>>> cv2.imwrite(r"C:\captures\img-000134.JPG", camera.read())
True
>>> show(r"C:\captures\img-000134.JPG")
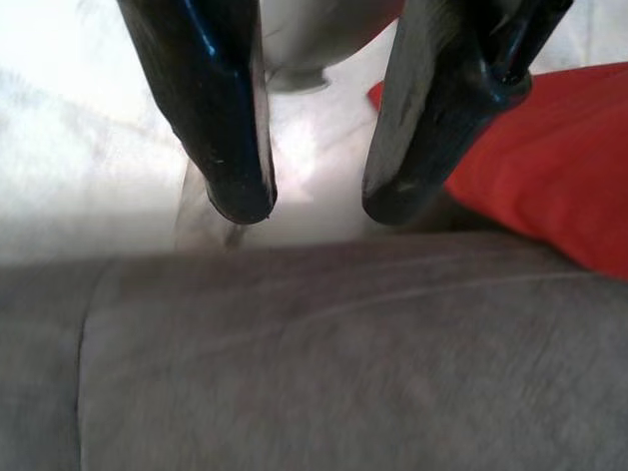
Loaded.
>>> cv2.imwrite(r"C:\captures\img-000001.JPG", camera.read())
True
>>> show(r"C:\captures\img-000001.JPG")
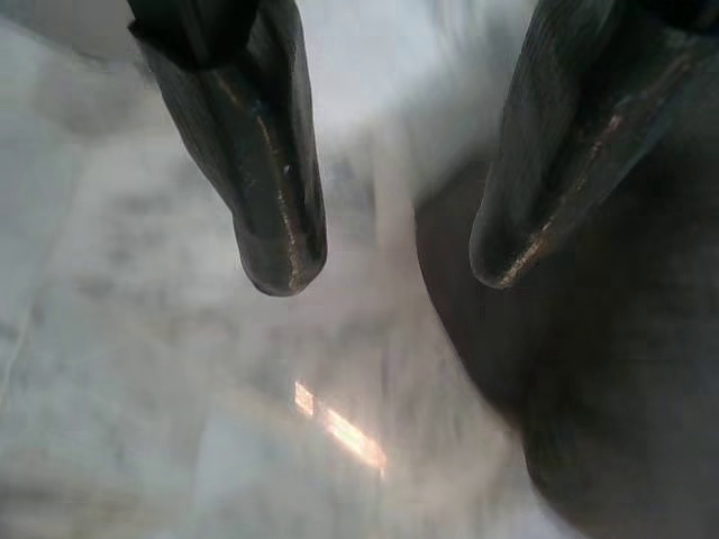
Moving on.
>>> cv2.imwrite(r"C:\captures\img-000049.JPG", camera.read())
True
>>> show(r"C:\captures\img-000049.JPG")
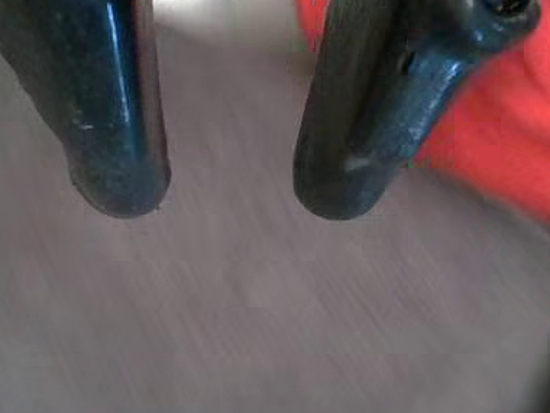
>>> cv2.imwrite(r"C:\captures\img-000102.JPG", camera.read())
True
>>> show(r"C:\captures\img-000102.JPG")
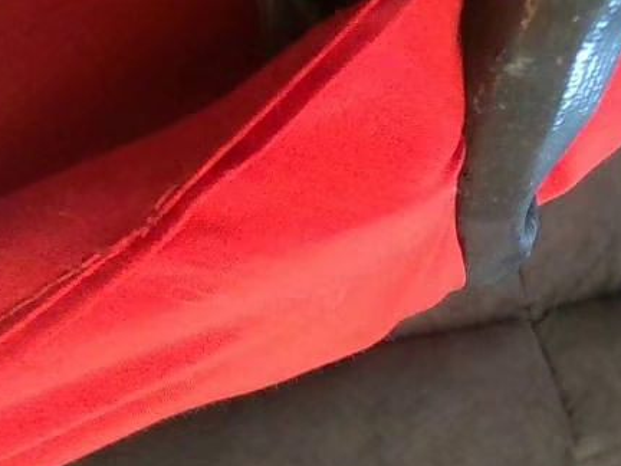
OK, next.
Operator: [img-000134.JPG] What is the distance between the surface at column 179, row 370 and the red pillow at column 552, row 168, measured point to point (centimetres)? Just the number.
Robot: 29.0
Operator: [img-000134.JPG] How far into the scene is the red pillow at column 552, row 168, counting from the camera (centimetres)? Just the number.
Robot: 28.8
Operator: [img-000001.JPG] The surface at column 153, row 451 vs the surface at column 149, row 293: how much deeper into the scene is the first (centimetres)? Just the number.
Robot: 11.4
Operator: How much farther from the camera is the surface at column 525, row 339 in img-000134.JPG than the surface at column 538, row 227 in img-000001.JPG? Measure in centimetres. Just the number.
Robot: 16.5
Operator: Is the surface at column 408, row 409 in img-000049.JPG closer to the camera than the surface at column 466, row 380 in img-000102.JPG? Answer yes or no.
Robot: yes
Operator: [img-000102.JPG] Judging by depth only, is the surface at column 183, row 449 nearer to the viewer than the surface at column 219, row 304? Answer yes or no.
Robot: no
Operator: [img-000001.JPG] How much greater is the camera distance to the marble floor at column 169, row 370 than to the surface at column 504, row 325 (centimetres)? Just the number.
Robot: 42.3
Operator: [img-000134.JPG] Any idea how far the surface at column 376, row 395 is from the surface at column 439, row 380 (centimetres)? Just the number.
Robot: 3.8
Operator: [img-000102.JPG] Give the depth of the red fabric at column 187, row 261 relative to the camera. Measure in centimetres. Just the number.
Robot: 5.9
